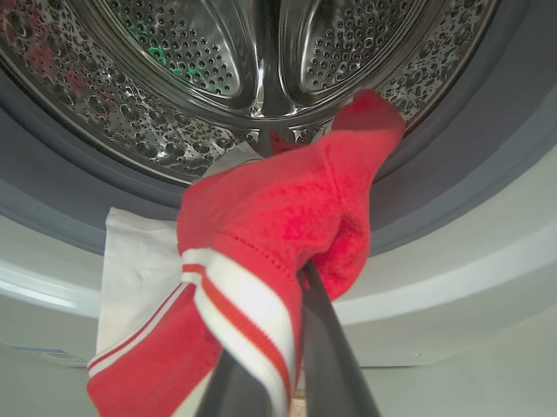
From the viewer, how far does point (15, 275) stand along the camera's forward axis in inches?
8.17

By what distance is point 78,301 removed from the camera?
0.226 m

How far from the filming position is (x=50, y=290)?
22.0cm

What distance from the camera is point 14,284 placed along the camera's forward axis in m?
0.211

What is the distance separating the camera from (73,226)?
0.194 m

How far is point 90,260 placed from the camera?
0.723 feet
